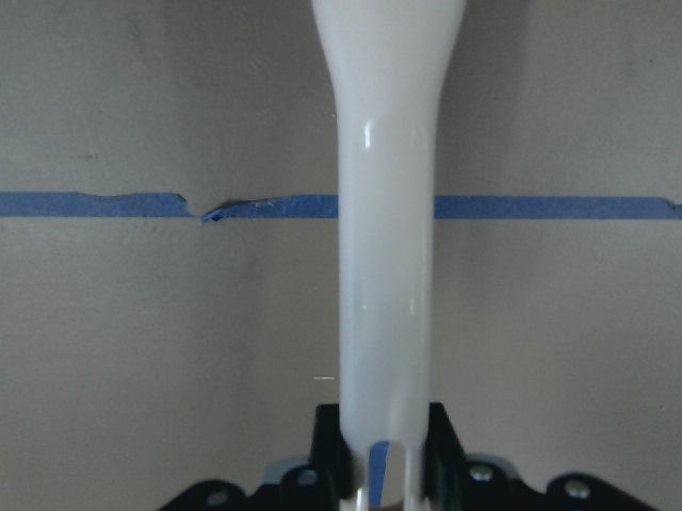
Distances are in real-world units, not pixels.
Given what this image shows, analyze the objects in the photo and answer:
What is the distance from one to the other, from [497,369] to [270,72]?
0.170 m

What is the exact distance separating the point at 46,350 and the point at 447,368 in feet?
0.598

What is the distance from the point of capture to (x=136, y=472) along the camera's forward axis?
26.2cm

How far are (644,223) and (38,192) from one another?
0.774 ft

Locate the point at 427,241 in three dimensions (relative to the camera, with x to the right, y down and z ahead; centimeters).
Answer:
(2.2, -0.3, 13.2)

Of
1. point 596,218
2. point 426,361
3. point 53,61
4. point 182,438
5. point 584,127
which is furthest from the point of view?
point 182,438

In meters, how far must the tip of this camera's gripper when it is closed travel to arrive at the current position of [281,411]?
0.097

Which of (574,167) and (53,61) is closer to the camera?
(53,61)

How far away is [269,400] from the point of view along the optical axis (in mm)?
241

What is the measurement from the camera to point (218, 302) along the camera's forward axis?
0.687 ft

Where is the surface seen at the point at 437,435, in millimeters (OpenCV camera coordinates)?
(25, 51, 136)

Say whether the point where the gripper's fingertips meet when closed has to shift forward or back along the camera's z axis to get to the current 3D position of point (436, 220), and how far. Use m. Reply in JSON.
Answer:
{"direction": "forward", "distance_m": 0.036}

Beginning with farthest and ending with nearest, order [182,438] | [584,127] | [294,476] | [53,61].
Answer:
1. [182,438]
2. [584,127]
3. [53,61]
4. [294,476]

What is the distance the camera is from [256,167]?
180mm

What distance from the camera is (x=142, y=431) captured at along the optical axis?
0.246m

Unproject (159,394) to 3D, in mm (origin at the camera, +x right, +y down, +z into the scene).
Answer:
(-89, 68, 234)

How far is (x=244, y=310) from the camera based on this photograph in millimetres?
212

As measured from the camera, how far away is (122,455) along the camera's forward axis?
10.01 inches

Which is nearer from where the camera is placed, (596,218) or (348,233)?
(348,233)

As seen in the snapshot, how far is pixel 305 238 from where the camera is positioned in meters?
0.196

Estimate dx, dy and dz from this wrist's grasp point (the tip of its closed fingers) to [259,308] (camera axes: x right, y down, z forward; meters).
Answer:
(-0.049, -0.036, 0.053)

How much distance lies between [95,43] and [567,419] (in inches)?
10.71

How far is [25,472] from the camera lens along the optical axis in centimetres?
25.7

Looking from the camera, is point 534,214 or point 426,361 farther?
point 534,214

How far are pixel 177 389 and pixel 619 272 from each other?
20.8cm

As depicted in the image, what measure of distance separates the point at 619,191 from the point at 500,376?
103 mm

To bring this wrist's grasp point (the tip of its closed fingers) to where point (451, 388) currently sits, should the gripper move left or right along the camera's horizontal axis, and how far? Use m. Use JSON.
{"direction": "right", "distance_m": 0.041}
